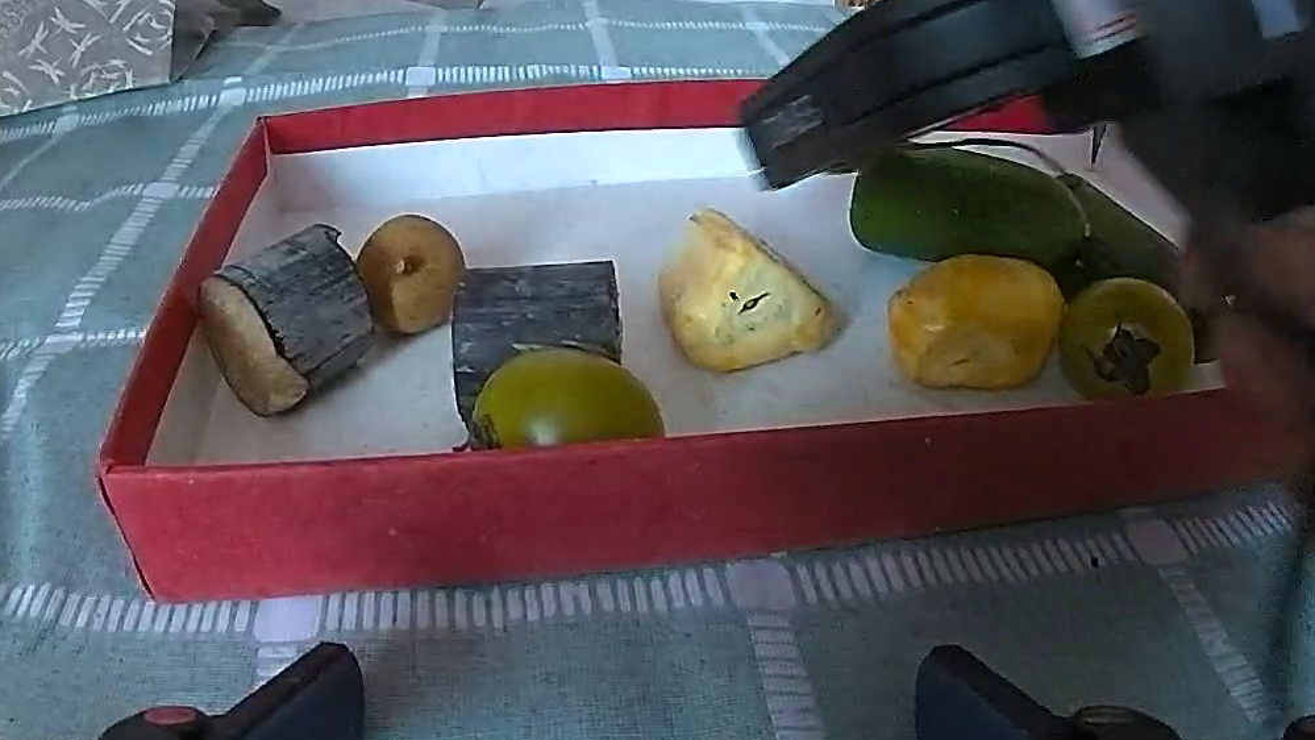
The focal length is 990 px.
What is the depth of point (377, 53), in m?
0.473
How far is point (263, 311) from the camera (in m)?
0.201
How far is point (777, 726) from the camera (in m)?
0.159
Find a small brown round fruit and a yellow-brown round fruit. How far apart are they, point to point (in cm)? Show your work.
Small brown round fruit: pixel (413, 262), depth ≈ 23.4 cm
Yellow-brown round fruit: pixel (977, 323), depth ≈ 22.5 cm
Offset across the image ≈ 13.6 cm
Depth offset = 23.4 − 22.5 = 0.9 cm
Distance = √(offset across the image² + depth offset²) = √(13.6² + 0.9²) = 13.6 cm
